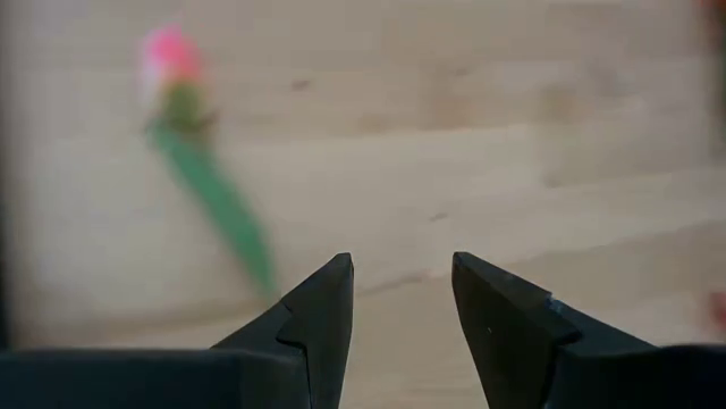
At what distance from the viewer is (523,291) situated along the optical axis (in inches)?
3.04

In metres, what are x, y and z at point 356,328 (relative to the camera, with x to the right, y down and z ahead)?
(-0.005, 0.071, 0.218)

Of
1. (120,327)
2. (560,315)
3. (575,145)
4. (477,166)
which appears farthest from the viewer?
(575,145)

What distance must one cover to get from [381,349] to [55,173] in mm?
199

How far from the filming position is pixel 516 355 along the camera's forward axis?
0.224 feet

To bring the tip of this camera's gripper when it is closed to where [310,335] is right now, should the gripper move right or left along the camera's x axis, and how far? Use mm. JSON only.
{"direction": "left", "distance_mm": 20}

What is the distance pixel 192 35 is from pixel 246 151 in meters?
0.072

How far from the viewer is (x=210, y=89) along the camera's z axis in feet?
0.675

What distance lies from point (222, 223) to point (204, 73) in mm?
85

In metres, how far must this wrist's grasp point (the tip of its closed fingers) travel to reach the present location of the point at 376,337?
0.126

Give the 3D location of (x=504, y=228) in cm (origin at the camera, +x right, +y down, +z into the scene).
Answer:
(9.4, 1.4, 25.0)

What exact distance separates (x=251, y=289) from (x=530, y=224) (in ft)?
0.619

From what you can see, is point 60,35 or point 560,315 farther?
point 60,35

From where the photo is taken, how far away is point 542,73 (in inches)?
10.54

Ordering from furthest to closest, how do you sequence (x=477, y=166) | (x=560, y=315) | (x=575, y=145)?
(x=575, y=145)
(x=477, y=166)
(x=560, y=315)

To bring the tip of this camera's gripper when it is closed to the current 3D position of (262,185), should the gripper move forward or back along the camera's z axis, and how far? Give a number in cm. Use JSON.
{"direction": "forward", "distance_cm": 10.0}

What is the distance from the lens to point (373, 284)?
223 millimetres

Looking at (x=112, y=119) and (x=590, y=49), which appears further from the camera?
(x=590, y=49)

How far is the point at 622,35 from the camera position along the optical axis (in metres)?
0.291

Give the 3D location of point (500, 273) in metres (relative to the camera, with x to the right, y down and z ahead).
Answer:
(0.032, 0.016, 0.088)

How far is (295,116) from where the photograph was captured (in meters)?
0.217

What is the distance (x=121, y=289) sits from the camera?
0.187 meters

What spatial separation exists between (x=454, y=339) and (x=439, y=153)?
119 mm

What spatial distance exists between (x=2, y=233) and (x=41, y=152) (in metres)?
0.042

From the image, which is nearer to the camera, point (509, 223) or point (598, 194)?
point (509, 223)

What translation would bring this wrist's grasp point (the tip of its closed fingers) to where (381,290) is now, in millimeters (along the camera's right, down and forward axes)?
(-1, 31, 114)

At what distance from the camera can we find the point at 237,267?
202mm
